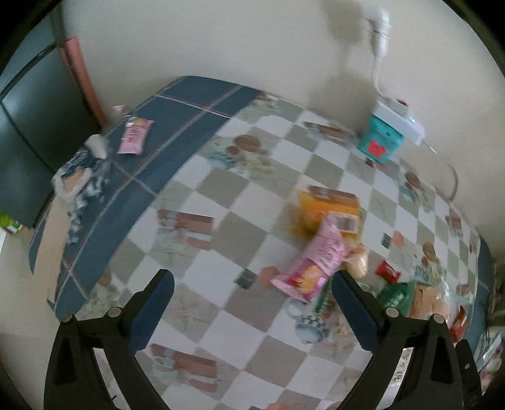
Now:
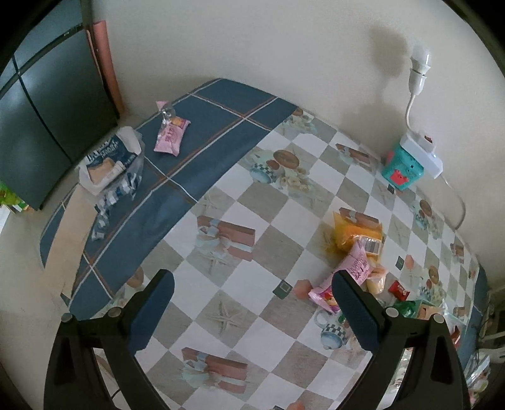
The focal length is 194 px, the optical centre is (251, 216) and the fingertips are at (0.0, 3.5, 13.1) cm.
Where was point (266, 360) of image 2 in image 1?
[236, 356]
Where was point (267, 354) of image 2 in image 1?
[236, 350]
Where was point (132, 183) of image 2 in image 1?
[97, 186]
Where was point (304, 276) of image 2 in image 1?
[270, 262]
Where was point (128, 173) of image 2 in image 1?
[94, 177]
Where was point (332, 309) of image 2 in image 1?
[305, 298]
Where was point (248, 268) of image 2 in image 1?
[207, 258]
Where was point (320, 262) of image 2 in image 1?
[287, 246]
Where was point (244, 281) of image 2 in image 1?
[203, 272]
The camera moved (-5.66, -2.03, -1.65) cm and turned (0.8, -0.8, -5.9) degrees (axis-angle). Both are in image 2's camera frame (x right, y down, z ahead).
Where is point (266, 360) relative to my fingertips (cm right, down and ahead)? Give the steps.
Same point in image 1: (236, 356)
Lens distortion: too large to triangulate
Estimated depth ≈ 21.5 cm
Right of the camera ≈ 2.1 cm
Down from the camera ≈ 19.9 cm
Offset = (right, down, depth) − fingertips = (2.1, 19.9, 21.5) − (0.0, 3.5, 13.1) = (2.1, 16.4, 8.4) cm
Is that point where the fingertips would close? no
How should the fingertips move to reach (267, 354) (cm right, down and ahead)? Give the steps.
Same point in image 1: (236, 350)
Lens distortion: too large to triangulate
Estimated depth ≈ 21.9 cm
Right of the camera ≈ 2.2 cm
Down from the camera ≈ 19.1 cm
Offset = (right, down, depth) − fingertips = (2.2, 19.1, 21.9) − (0.0, 3.5, 13.1) = (2.2, 15.6, 8.8) cm
Is that point where the fingertips would close? no
